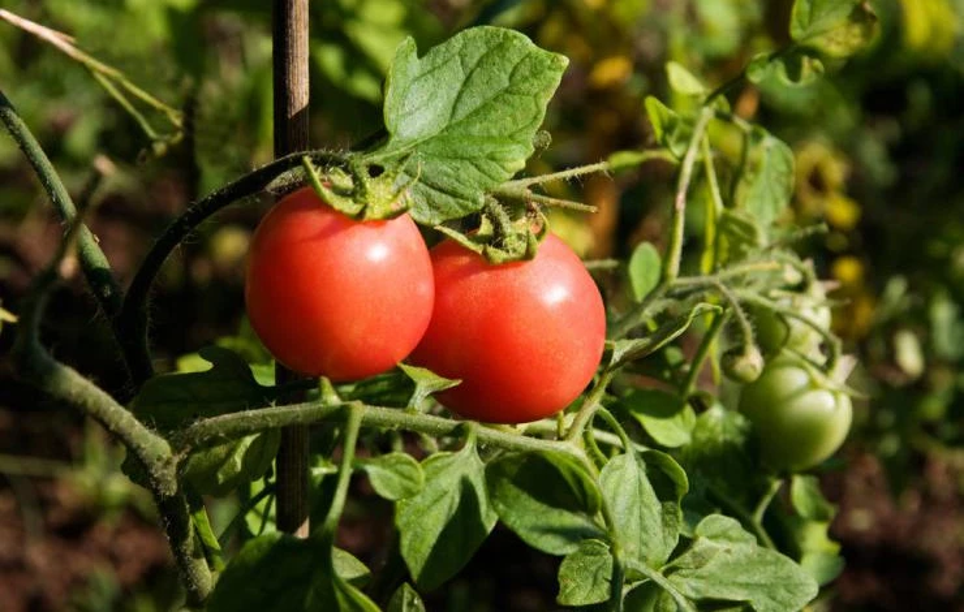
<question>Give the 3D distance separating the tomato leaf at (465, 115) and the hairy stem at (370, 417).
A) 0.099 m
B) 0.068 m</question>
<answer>A</answer>
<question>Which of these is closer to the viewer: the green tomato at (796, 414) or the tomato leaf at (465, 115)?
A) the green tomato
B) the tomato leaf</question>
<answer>B</answer>
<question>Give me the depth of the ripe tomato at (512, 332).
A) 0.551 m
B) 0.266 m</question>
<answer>A</answer>
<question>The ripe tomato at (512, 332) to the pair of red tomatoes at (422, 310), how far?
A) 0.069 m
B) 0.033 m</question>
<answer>B</answer>
